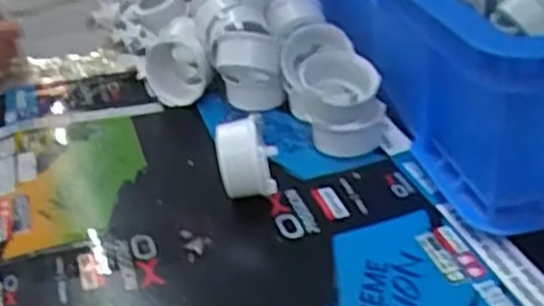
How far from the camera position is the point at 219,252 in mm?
438

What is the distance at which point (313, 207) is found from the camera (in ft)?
1.554

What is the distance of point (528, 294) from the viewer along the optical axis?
38.7 centimetres

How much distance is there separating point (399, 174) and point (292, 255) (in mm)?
102

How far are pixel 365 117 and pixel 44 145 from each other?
24.0cm

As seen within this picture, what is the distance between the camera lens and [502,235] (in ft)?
1.356

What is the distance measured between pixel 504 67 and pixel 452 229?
0.368ft

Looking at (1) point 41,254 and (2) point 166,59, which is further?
(2) point 166,59

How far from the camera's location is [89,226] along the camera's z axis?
17.93 inches

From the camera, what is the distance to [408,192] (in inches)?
18.55

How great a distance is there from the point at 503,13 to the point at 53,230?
0.368 m

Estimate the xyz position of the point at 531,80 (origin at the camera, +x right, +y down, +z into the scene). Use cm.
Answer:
(13.0, -3.6, 37.0)

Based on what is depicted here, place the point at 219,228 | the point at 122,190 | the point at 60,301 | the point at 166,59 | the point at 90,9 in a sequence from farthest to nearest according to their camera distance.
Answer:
1. the point at 90,9
2. the point at 166,59
3. the point at 122,190
4. the point at 219,228
5. the point at 60,301

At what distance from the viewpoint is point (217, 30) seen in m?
0.567

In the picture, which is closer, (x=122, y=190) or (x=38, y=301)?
(x=38, y=301)

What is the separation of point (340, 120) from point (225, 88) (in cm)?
12.3

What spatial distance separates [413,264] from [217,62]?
23.5 cm

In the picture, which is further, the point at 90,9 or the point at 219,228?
the point at 90,9

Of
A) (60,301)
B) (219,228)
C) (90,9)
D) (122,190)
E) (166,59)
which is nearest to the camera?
(60,301)

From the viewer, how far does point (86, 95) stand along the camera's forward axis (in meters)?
0.621

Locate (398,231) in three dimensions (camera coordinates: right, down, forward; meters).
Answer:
(0.076, 0.047, 0.440)

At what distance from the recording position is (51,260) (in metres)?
0.432

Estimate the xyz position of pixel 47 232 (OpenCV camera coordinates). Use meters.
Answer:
(-0.141, 0.050, 0.456)
